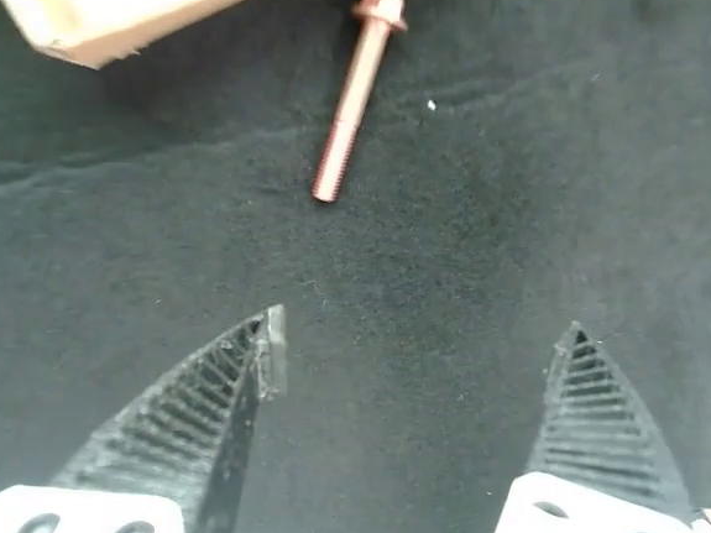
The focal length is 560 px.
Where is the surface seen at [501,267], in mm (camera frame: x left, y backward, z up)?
(-55, -215, 0)

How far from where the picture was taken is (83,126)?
18.5 centimetres

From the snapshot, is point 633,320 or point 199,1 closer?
point 199,1

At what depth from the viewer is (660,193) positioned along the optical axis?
0.216m

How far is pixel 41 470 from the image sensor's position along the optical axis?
0.210m

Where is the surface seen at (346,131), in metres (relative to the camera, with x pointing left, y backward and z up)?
(0.003, -0.190, 0.046)

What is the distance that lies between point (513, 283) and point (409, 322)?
0.138 feet

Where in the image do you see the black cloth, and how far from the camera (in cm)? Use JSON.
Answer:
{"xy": [502, 184], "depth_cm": 20.7}

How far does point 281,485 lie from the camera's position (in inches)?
8.82

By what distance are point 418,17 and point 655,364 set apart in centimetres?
16.4

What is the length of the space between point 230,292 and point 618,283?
0.148 metres

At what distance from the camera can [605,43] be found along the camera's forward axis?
20.0 centimetres

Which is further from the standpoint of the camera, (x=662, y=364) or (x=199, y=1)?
(x=662, y=364)

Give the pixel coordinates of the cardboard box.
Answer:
(131, 16)

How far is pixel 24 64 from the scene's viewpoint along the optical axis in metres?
0.178

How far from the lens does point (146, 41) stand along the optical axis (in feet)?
0.581

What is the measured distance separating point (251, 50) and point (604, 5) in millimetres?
123

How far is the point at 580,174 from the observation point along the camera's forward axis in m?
0.210
